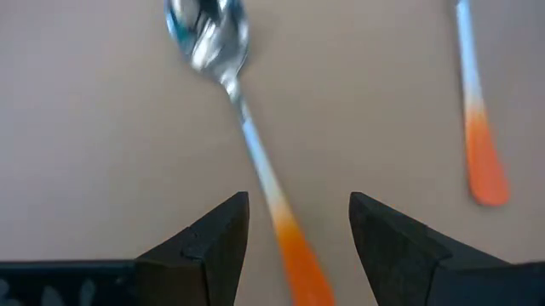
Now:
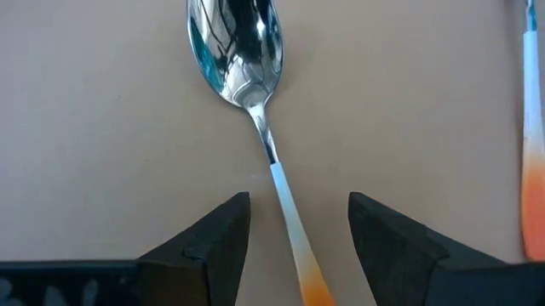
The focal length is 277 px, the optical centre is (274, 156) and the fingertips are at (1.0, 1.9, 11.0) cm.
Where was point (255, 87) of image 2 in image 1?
[225, 59]
